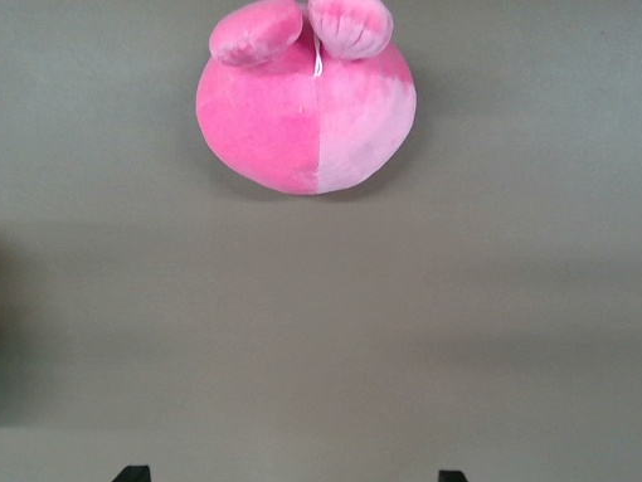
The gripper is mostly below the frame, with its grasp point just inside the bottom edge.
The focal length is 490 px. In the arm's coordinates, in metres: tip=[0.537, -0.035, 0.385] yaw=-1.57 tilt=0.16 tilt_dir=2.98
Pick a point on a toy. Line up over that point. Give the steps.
Toy: pixel (304, 108)
Spot straight below the gripper: (327, 261)
Gap right in the picture ≈ -0.015 m
Gap up in the picture ≈ 0.145 m
Picture right, in the arm's axes = (cos(yaw), sin(yaw)) = (cos(-1.57), sin(-1.57)) = (0.001, -1.000)
Picture up, in the arm's axes = (-sin(yaw), cos(yaw)) = (1.000, 0.001)
Move = gap right · picture right + gap up · picture up = -0.015 · (0.001, -1.000) + 0.145 · (1.000, 0.001) = (0.145, 0.015) m
Goal = tip + move = (0.537, -0.035) + (0.145, 0.015) = (0.682, -0.020) m
Distance to move = √(0.145² + 0.015²) = 0.146 m
Already lined up (within 0.02 m)? 0.146 ≥ 0.02, so no
